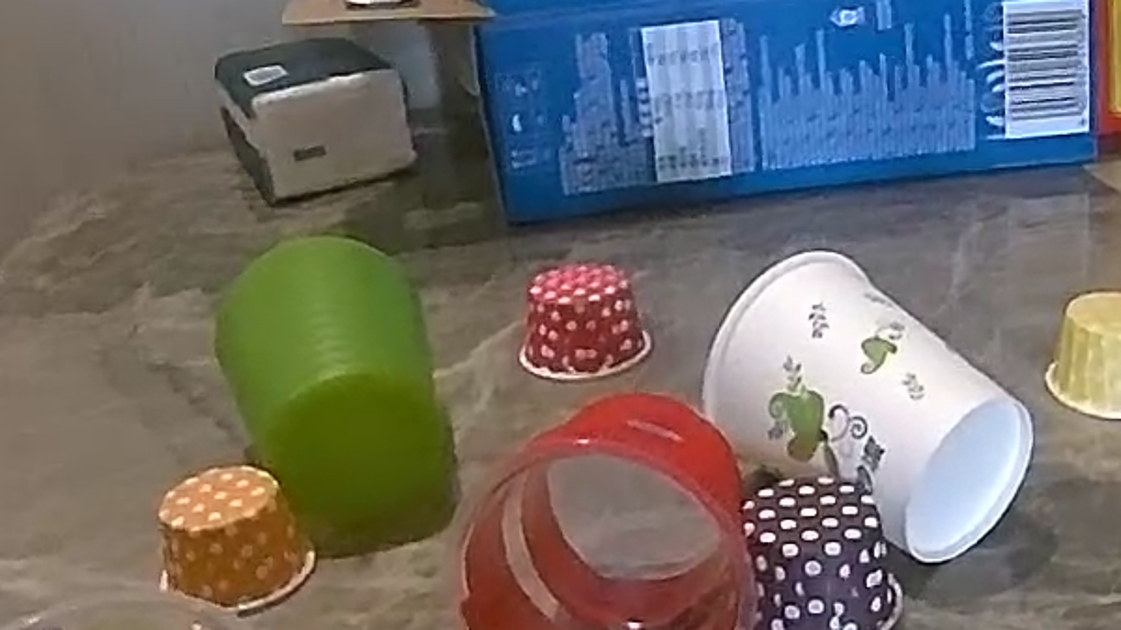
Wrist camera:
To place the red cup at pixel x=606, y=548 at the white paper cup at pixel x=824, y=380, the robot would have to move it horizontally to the right in the image.
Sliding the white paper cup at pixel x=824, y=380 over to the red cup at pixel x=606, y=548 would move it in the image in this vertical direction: down.
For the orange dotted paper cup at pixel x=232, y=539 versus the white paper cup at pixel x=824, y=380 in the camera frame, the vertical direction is down.
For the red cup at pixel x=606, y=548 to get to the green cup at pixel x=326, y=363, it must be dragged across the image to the left.
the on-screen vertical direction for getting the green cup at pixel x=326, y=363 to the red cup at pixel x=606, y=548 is down
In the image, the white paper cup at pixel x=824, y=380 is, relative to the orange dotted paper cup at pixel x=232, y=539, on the right.
